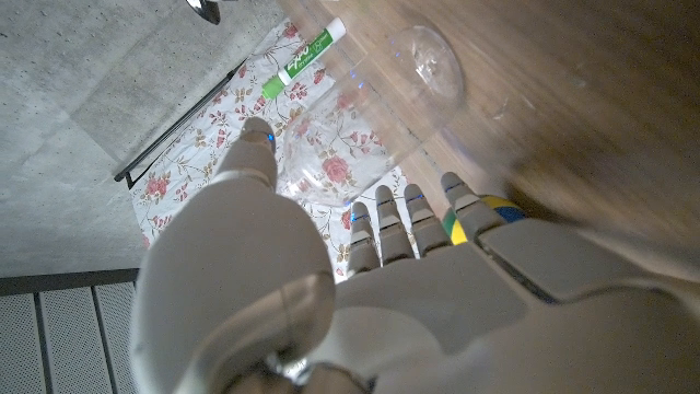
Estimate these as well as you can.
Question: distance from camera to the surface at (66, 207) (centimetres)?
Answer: 94.3 centimetres

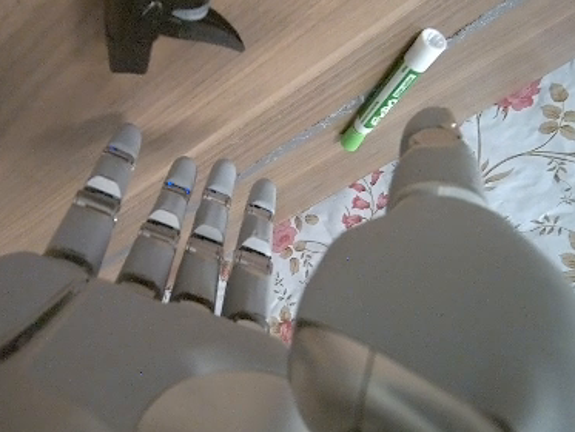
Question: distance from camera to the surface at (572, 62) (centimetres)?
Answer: 53.0 centimetres

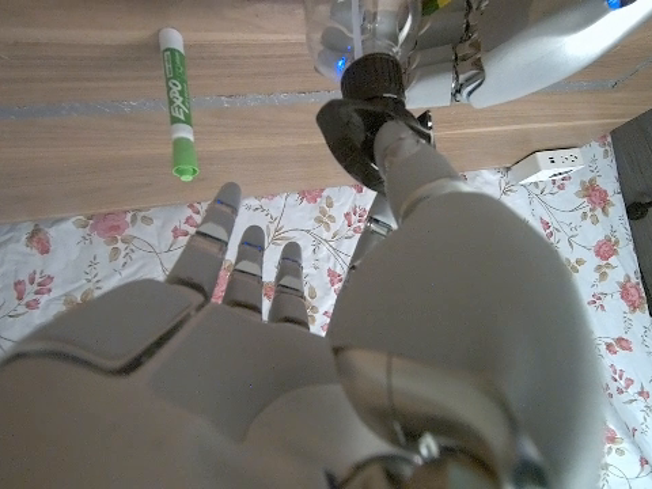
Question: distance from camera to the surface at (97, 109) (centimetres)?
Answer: 31.3 centimetres

